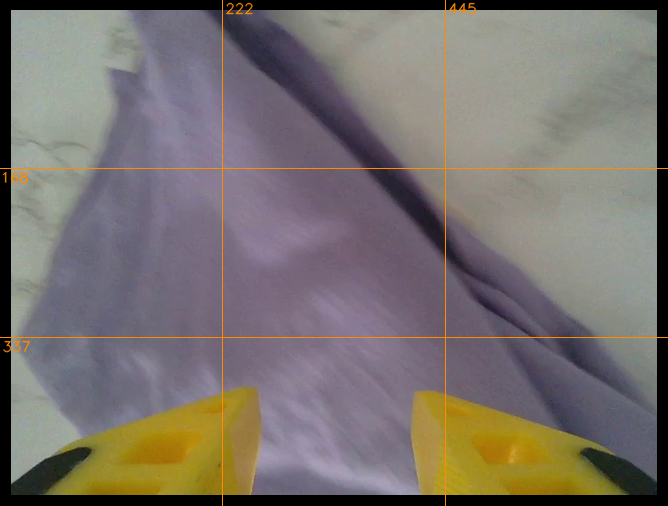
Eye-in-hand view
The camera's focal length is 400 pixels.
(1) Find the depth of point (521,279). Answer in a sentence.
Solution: The distance between the lens and point (521,279) is 13.7 cm.
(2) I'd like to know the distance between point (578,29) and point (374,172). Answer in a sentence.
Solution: The straight-line distance between point (578,29) and point (374,172) is 7.6 cm.
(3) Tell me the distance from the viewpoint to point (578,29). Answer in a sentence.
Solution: Seen from the camera, point (578,29) lies at a depth of 11.8 cm.
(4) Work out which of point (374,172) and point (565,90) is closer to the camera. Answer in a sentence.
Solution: In the depth comparison of point (374,172) and point (565,90), the closer one is point (565,90).
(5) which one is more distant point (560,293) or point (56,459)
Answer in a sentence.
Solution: For point (560,293) versus point (56,459), the deeper object is point (560,293).
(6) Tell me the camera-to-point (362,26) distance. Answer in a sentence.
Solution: Along the camera's viewing axis, point (362,26) is 14.2 cm out.
